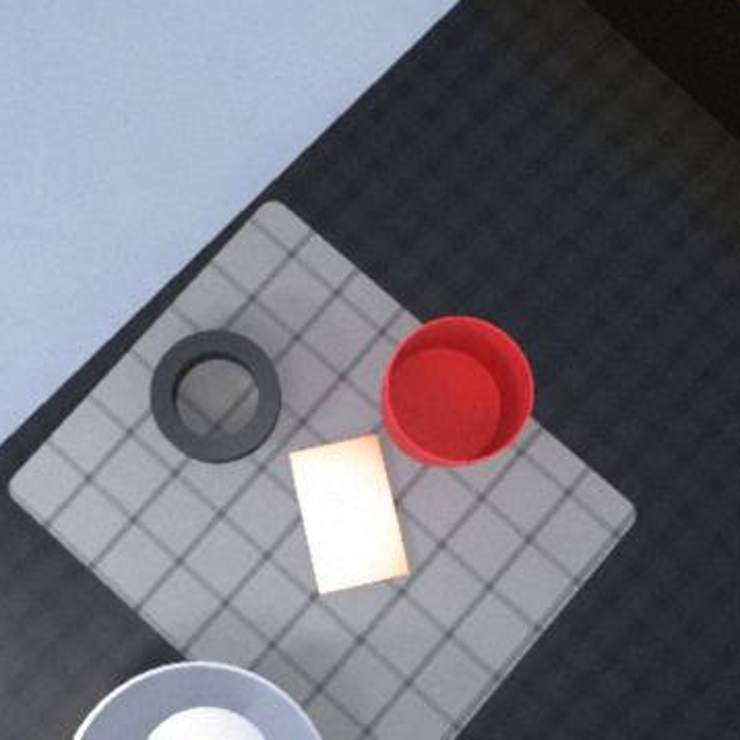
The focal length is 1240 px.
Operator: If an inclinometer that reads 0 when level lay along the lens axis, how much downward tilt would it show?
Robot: 81°
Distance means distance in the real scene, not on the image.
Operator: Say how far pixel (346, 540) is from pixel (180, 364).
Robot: 21.5 cm
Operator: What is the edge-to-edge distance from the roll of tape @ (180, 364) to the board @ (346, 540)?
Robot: 2.3 cm
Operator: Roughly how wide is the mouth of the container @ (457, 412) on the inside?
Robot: 11.6 cm
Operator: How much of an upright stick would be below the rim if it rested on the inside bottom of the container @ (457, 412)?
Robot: 12.1 cm
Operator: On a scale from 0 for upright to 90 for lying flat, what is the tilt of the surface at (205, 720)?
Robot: 90°
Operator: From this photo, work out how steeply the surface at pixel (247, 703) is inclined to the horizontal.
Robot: 59°
